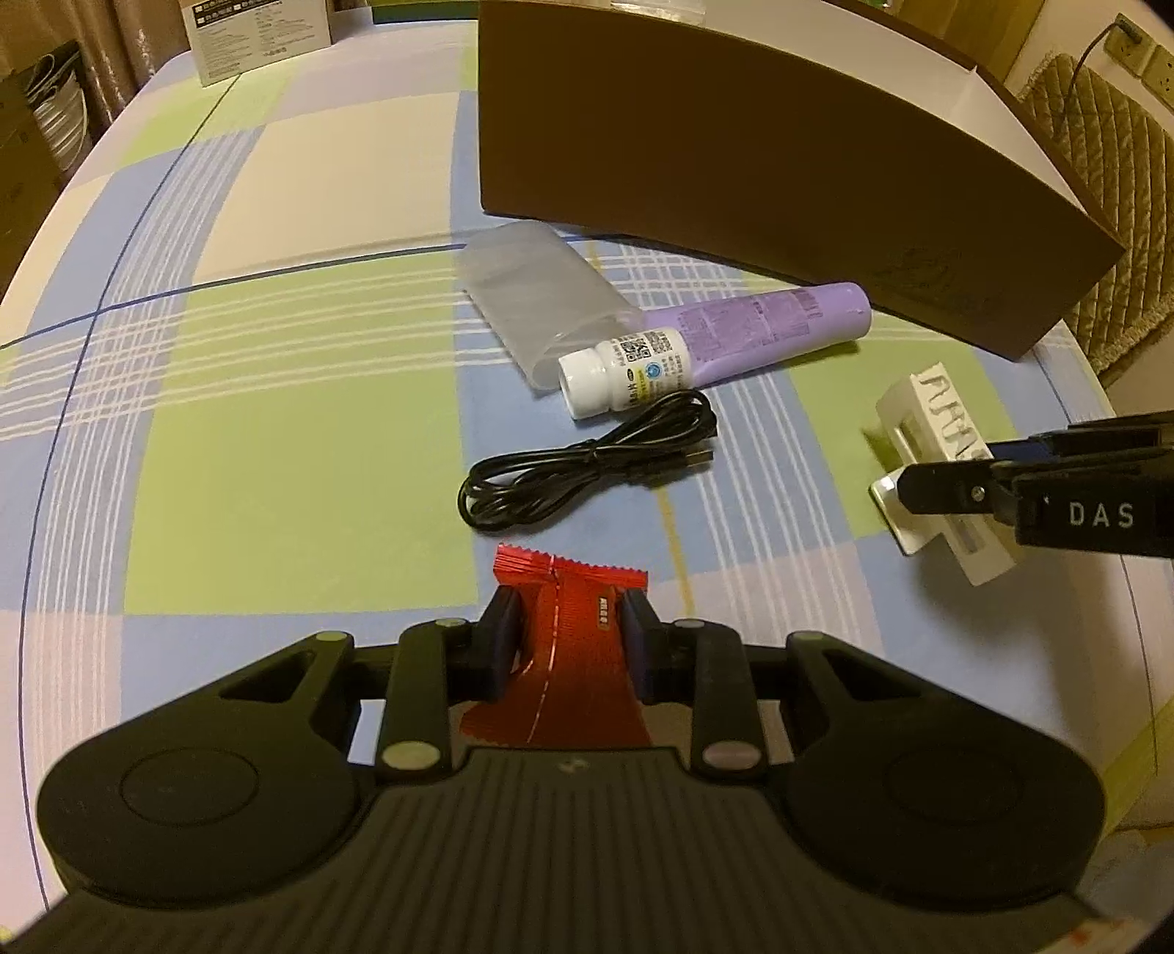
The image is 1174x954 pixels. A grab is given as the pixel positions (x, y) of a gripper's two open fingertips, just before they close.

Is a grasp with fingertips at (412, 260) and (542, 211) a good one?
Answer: No

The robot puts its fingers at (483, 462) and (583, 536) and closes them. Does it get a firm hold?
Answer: No

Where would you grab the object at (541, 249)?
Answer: [[491, 398], [663, 321]]

